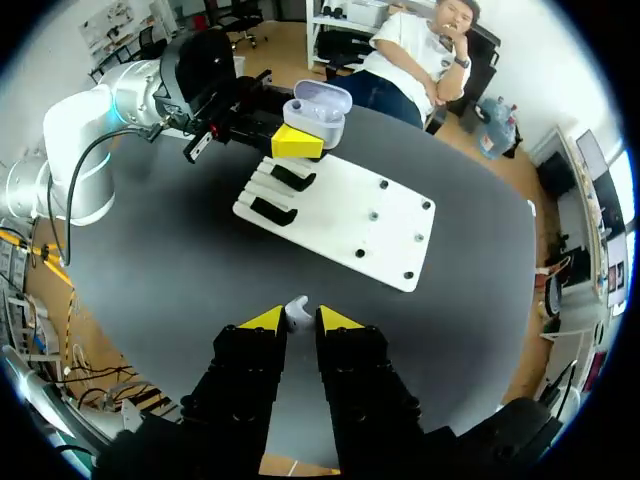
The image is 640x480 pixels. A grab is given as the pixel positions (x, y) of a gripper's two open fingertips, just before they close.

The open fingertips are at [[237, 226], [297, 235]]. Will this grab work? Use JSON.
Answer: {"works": false, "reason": "slips"}

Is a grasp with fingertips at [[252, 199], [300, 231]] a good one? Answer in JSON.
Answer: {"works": true}

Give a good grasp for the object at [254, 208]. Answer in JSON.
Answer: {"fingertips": [[267, 229], [281, 203]]}

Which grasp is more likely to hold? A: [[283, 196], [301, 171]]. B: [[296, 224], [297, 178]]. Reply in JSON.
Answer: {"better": "A", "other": "blocked"}

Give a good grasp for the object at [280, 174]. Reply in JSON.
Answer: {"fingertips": [[286, 194], [298, 172]]}

